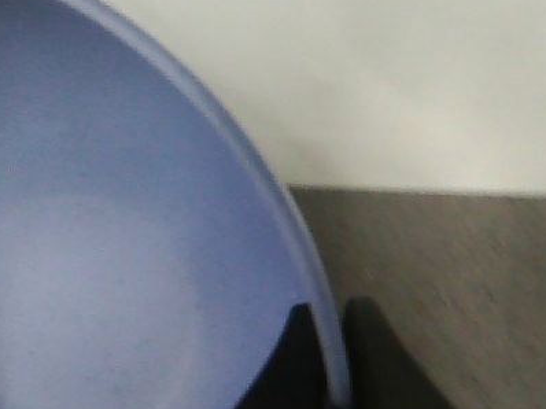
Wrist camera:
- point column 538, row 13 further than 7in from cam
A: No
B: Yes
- B: Yes
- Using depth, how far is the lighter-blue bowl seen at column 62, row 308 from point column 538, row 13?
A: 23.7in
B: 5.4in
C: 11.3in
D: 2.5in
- C: 11.3in
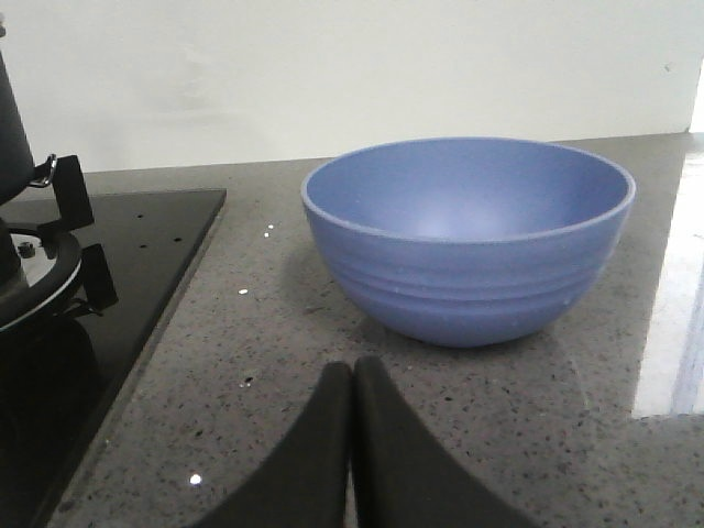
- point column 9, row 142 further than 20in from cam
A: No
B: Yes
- A: No
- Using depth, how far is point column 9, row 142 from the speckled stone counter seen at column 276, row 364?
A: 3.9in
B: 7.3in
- B: 7.3in
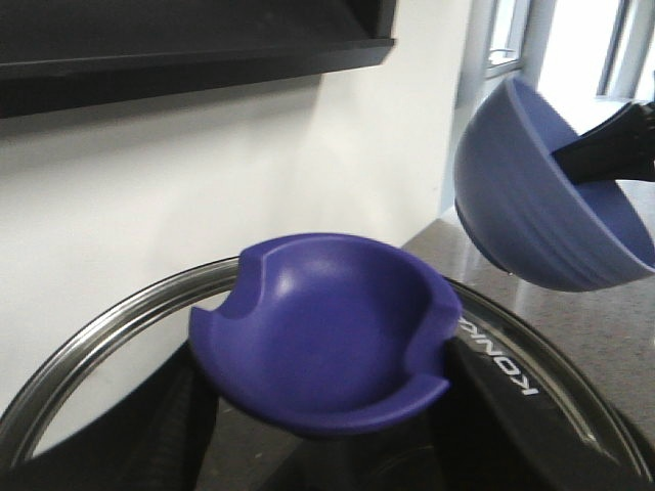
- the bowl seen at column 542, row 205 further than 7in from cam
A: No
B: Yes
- B: Yes
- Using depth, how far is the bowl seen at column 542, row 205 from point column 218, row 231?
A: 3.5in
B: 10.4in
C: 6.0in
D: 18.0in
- B: 10.4in
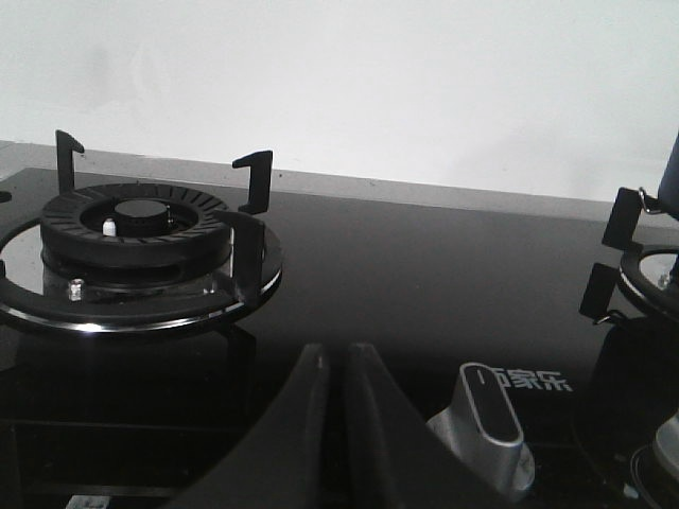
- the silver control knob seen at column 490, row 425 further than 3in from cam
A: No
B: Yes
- B: Yes
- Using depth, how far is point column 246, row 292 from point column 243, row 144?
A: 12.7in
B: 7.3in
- A: 12.7in
